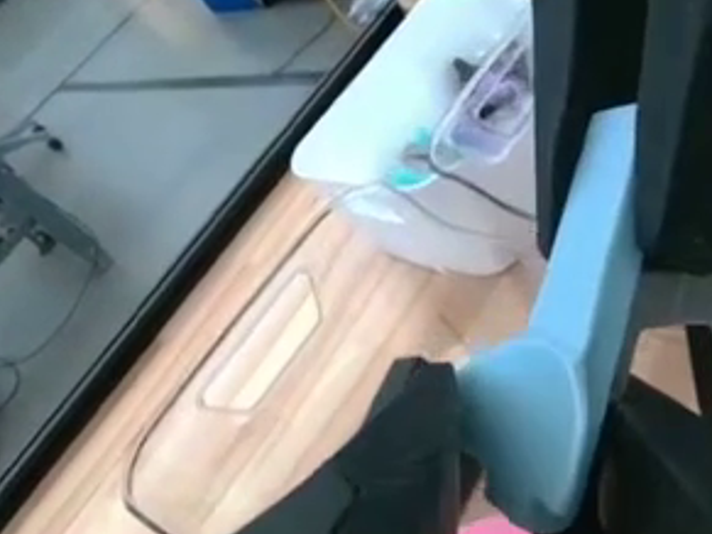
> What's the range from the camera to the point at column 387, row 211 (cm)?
43.8 cm
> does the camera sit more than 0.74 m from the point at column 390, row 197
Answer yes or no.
no
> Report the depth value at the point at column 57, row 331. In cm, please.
302.2 cm
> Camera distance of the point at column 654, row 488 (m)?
0.077 m
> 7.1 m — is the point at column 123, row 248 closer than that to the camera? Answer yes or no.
yes
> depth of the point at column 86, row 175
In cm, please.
391.9 cm
